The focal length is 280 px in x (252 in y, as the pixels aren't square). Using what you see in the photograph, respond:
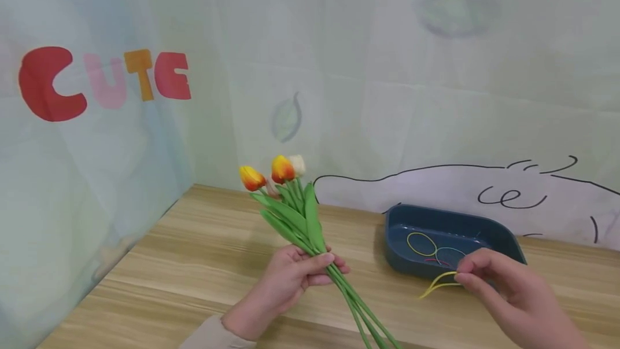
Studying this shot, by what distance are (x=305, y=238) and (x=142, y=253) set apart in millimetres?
356

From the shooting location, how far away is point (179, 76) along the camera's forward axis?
0.55 metres

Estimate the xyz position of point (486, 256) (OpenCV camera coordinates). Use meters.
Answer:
(0.175, 0.091, 0.281)

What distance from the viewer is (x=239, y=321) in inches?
12.56

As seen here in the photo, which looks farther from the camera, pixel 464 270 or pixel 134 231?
pixel 134 231

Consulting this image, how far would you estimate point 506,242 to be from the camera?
549 millimetres

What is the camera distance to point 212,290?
1.560 ft

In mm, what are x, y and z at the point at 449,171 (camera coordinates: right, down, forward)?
(287, -5, 582)

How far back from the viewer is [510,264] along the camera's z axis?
268 millimetres

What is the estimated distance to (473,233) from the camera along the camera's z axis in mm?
617

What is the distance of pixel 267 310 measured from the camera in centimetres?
32.6

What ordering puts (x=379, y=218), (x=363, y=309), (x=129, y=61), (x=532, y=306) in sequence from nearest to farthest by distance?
(x=532, y=306)
(x=363, y=309)
(x=129, y=61)
(x=379, y=218)

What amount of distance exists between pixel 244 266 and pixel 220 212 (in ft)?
0.56

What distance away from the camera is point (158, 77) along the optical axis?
53.8cm

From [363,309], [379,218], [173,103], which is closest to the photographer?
[363,309]

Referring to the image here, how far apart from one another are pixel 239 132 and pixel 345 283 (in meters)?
0.41

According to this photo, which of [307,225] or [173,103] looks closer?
[307,225]

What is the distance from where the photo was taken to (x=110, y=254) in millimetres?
496

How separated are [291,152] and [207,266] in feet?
0.98

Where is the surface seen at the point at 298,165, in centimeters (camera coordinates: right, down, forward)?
(-1.8, -1.5, 43.9)

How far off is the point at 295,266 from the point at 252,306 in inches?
2.68

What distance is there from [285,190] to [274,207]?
30 millimetres

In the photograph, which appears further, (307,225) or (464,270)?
(307,225)
